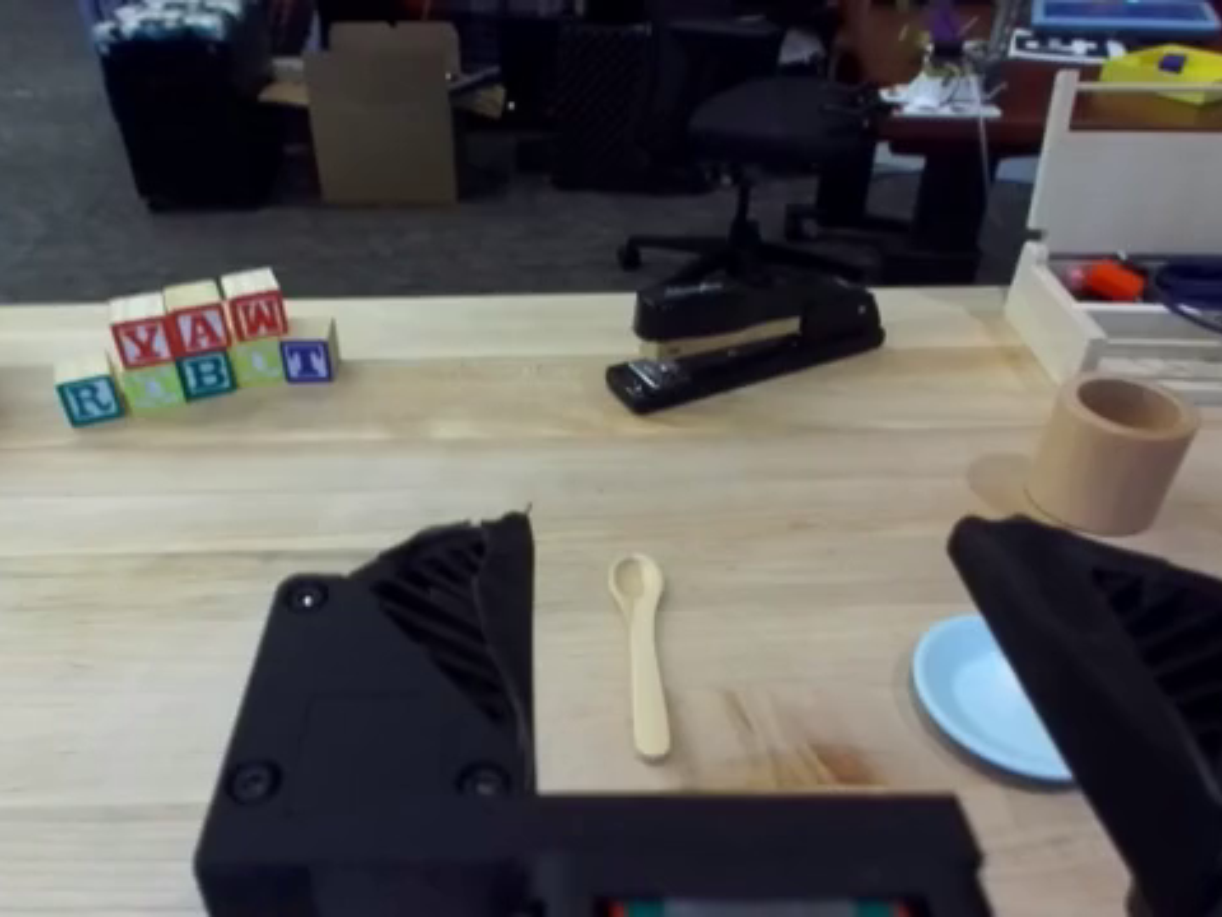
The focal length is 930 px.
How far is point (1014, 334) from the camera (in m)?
0.605
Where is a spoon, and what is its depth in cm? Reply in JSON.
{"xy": [635, 574], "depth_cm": 42.6}
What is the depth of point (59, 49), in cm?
504.3
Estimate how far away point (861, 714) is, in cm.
36.1
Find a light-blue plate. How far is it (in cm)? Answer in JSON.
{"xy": [968, 689], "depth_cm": 36.4}
